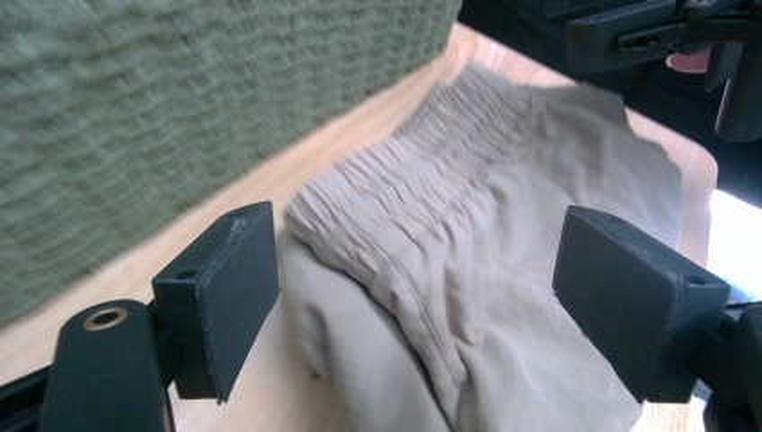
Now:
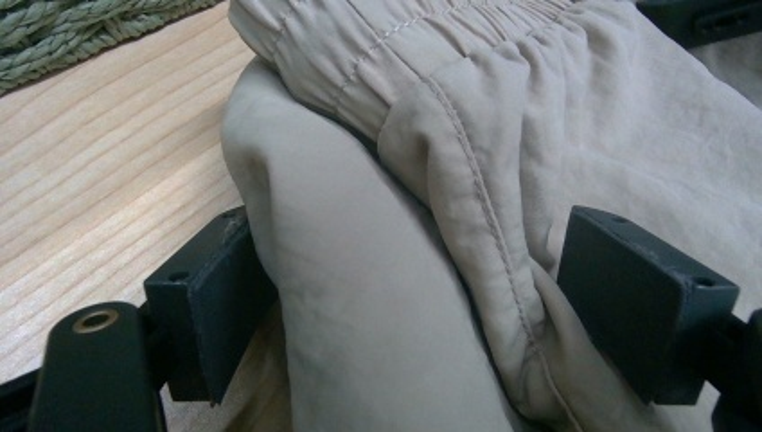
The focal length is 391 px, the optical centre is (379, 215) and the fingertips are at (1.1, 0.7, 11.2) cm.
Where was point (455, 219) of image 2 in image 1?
[412, 330]
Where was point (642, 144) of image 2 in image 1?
[529, 259]
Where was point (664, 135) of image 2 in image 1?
[543, 253]
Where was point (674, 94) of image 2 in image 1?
[551, 222]
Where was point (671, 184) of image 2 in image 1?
[543, 287]
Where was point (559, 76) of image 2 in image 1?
[469, 234]
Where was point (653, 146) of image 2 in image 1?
[536, 261]
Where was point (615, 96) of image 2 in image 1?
[509, 226]
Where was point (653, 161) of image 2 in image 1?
[536, 271]
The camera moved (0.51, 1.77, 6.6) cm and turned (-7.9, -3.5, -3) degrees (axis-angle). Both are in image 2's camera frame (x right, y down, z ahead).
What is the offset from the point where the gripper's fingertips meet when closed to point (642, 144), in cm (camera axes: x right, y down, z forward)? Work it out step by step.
Same point in image 1: (529, 259)
Lens distortion: small
Corrected for the turn = (529, 259) rotated by (7.9, 3.5, 3) degrees = (555, 214)
Parallax in x = 555 - 642 = -87 px
Pixels from centre = 555 - 379 = 176 px
Depth = (focal length · move right - pixels from centre · move ahead) / parallax = (391 · 0.51 - 176 · 6.6) / (-87) = (199.41 - 1161.6) / (-87) = -962.19 / (-87) = 11.1 cm
Right of the camera = (x - centre x) · depth / focal length = (642 - 379) · 11.1 / 391 = 7.5 cm
Down from the camera = (y - centre y) · depth / focal length = (144 - 215) · 11.1 / 391 = -2.0 cm
Offset = (right, down, depth) - fingertips = (7.5, -2.0, 11.1) - (1.1, 0.7, 11.2) = (6.4, -2.7, -0.1) cm
Would the fingertips close on that exact spot? no
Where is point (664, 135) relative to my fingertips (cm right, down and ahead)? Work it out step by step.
Same point in image 1: (543, 253)
Lens distortion: small
Corrected for the turn = (543, 253) rotated by (7.9, 3.5, 3) degrees = (570, 209)
Parallax in x = 570 - 664 = -94 px
Pixels from centre = 570 - 379 = 191 px
Depth = (focal length · move right - pixels from centre · move ahead) / parallax = (391 · 0.51 - 191 · 6.6) / (-94) = (199.41 - 1260.6) / (-94) = -1061.19 / (-94) = 11.3 cm
Right of the camera = (x - centre x) · depth / focal length = (664 - 379) · 11.3 / 391 = 8.2 cm
Down from the camera = (y - centre y) · depth / focal length = (135 - 215) · 11.3 / 391 = -2.3 cm
Offset = (right, down, depth) - fingertips = (8.2, -2.3, 11.3) - (1.1, 0.7, 11.2) = (7.1, -3.0, 0.1) cm
Would the fingertips close on that exact spot? no
